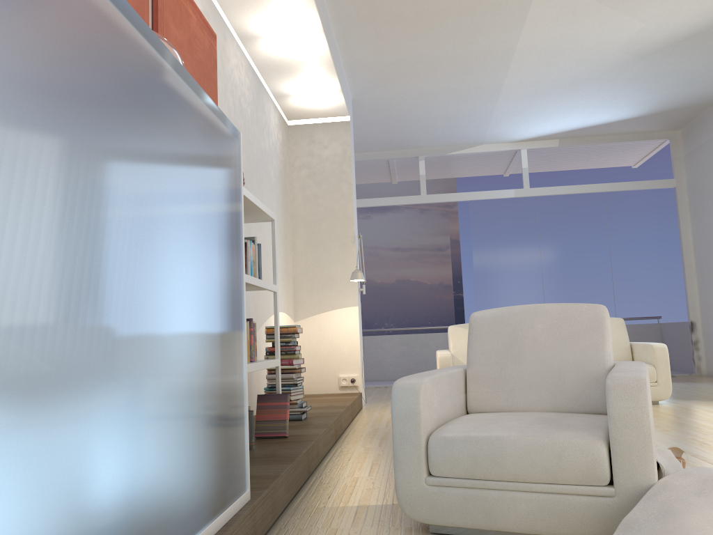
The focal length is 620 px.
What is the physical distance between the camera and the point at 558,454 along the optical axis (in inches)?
82.9

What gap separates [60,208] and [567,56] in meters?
6.38

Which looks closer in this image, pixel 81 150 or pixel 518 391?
pixel 81 150

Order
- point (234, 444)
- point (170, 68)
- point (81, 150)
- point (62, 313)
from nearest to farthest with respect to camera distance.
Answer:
point (62, 313) < point (81, 150) < point (170, 68) < point (234, 444)

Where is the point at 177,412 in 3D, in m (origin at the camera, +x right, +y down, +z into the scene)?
(-0.48, 0.39, 1.65)

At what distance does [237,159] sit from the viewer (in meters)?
2.36

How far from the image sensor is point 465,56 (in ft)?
20.9

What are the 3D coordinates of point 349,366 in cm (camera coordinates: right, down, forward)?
(-8, 107, 666)

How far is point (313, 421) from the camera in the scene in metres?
4.39

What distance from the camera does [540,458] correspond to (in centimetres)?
212

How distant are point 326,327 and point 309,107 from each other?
2.39 meters

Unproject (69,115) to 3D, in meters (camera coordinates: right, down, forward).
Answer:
(-0.55, -0.29, 1.19)

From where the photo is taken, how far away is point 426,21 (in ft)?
18.5

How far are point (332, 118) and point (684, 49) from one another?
378 cm

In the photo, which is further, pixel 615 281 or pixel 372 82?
pixel 615 281

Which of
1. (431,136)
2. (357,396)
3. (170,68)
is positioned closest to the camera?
(170,68)

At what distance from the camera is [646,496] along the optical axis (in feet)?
6.32

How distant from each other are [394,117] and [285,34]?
3.18 metres

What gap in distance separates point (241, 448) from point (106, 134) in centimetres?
129

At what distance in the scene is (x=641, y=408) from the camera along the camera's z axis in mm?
2016

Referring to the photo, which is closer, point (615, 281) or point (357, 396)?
point (357, 396)

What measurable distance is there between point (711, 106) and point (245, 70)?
636 cm

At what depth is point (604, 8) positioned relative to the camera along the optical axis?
5.54 meters
